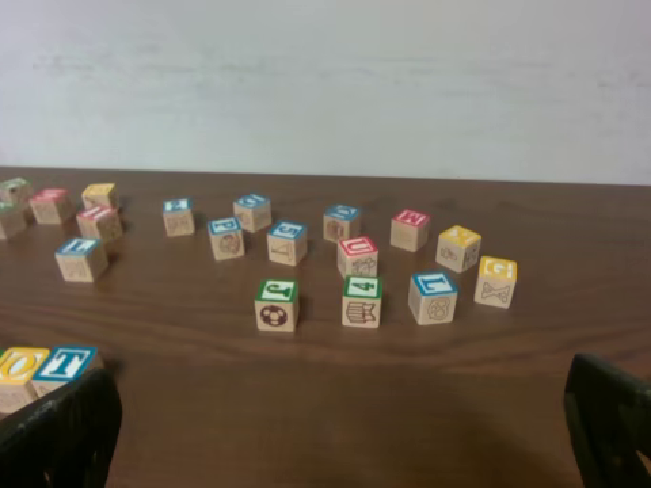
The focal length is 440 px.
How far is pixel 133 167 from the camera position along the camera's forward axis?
0.649 m

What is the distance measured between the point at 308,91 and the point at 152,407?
0.427 m

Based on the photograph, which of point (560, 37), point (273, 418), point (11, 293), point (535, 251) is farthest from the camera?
point (560, 37)

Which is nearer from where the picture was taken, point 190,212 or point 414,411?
point 414,411

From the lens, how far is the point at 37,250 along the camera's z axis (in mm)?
461

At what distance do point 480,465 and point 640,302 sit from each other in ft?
0.785

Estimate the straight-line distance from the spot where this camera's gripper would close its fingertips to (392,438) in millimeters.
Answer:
201

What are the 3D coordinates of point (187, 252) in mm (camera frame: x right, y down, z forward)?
(-142, 9, 456)

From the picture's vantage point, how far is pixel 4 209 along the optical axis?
1.558ft

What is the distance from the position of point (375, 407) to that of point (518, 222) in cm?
31.9

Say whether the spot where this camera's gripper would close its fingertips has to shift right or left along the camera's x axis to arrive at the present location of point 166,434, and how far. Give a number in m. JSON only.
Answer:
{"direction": "left", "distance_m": 0.101}

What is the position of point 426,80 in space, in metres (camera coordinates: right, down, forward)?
(0.129, -0.208, 0.557)

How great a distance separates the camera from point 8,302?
15.30 inches

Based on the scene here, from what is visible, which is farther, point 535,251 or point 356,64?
point 356,64

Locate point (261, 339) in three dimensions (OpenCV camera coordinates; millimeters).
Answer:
(-51, 75, 348)

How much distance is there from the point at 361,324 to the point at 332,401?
77 millimetres

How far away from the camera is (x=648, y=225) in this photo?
50.0 centimetres

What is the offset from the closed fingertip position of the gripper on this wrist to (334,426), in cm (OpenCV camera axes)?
(0.4, 8.2, 18.5)

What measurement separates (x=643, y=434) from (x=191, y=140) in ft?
2.055

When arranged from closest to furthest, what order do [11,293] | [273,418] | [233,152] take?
[273,418] → [11,293] → [233,152]

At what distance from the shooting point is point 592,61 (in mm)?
532

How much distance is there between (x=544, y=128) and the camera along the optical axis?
22.71 inches

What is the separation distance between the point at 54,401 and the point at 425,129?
572 mm

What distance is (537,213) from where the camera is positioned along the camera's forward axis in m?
0.528

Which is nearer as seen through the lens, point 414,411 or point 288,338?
point 414,411

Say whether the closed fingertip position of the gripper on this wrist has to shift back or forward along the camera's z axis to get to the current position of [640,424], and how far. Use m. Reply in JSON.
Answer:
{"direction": "back", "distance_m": 0.025}

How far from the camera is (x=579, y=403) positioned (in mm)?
88
